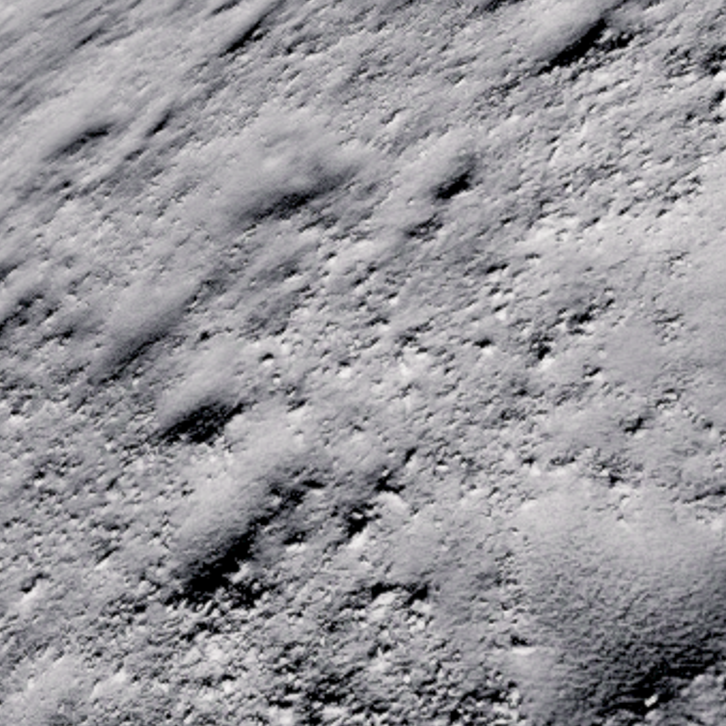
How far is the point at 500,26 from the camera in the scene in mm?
5182

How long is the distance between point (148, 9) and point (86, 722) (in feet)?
29.4

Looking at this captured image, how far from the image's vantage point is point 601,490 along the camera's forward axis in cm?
312

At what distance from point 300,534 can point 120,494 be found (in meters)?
1.50

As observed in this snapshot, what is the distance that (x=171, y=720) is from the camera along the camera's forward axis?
11.7 ft

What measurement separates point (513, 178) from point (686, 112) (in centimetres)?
107

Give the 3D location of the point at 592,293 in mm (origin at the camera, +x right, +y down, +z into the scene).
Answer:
(1239, -384, 3642)

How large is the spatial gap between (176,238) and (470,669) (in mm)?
4348

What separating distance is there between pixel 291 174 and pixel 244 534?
3.02 metres

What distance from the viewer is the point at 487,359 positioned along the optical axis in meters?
3.75

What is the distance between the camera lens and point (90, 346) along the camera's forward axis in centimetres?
571

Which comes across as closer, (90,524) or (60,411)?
(90,524)

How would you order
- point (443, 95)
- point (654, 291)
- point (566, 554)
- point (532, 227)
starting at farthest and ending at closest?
point (443, 95) → point (532, 227) → point (654, 291) → point (566, 554)

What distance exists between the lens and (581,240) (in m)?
3.84

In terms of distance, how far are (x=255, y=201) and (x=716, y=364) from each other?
3.81m

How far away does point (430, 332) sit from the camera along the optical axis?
13.2 feet

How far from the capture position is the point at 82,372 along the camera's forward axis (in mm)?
5563

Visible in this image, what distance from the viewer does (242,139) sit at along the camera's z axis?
625 centimetres

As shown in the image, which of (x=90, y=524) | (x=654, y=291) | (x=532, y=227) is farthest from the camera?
(x=90, y=524)

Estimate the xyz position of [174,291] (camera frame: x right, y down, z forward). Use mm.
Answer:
(-1533, -598, 5557)

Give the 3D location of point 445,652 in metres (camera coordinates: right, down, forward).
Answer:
(0.36, 1.26, 3.10)

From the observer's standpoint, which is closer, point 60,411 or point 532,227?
point 532,227

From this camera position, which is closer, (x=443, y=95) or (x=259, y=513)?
(x=259, y=513)
